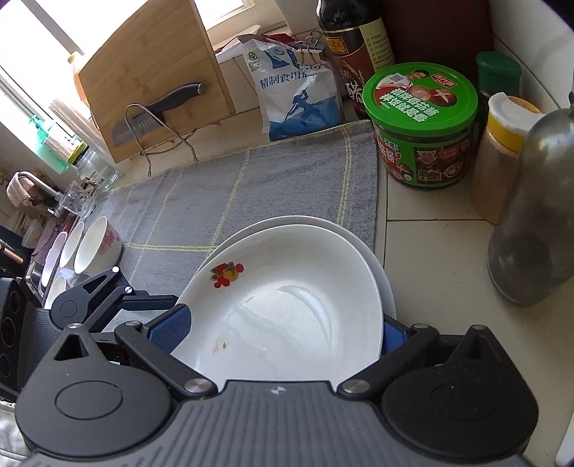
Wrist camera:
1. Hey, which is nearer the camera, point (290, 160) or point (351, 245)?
point (351, 245)
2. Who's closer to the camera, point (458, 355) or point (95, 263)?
point (458, 355)
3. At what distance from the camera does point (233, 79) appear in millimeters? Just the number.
383
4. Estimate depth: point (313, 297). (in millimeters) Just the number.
156
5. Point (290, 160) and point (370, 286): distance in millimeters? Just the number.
228
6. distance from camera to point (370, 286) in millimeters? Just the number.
119
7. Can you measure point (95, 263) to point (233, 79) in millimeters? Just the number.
371
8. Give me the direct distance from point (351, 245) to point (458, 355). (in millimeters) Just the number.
84
